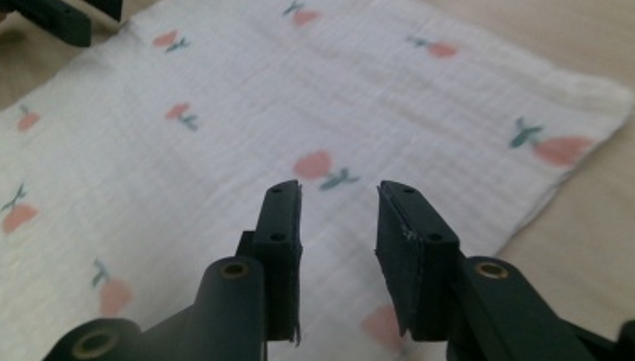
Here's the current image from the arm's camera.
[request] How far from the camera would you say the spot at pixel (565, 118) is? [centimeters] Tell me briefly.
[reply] About 15.6 centimeters from the camera.
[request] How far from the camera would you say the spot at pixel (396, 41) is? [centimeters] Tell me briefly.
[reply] About 20.0 centimeters from the camera.
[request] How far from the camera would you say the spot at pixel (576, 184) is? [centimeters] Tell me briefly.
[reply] About 13.9 centimeters from the camera.
